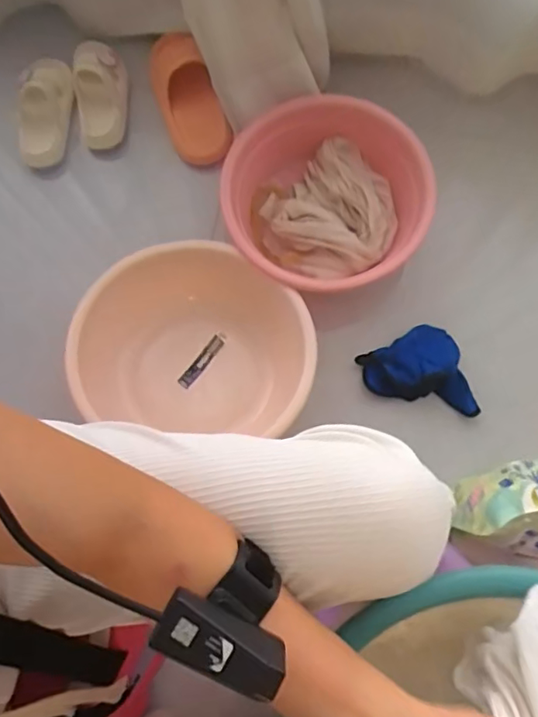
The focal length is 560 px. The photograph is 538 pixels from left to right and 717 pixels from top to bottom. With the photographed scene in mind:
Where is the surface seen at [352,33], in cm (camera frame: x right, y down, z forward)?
(12.4, -48.5, 82.9)

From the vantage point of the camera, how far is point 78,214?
4.960 feet

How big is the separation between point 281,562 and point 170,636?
9.5 cm

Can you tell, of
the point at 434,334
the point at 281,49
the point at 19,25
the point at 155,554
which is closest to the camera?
the point at 155,554

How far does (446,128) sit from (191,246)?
56.2cm

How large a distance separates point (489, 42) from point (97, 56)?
2.018 feet

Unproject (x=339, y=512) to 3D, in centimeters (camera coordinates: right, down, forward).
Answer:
(4.6, 10.0, 36.1)

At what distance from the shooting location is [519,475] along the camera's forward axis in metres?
0.72

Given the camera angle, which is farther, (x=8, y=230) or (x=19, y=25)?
(x=8, y=230)

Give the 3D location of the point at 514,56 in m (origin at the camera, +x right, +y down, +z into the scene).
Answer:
(0.390, -0.481, 0.883)

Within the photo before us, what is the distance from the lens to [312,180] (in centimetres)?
89.6

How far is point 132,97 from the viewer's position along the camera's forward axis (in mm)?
909

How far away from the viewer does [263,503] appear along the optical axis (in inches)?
14.61

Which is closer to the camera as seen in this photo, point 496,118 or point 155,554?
point 155,554

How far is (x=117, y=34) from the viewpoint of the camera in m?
0.97

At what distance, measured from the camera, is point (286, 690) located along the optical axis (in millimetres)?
330

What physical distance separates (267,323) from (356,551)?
1.636ft

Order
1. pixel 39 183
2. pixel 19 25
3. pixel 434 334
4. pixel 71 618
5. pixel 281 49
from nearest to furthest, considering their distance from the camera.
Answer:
pixel 71 618, pixel 281 49, pixel 434 334, pixel 19 25, pixel 39 183

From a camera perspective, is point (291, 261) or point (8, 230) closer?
point (291, 261)

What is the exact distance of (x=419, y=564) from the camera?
0.37 m

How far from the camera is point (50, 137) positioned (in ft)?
2.88

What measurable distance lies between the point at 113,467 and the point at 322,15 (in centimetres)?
73.2

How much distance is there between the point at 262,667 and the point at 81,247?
5.056ft
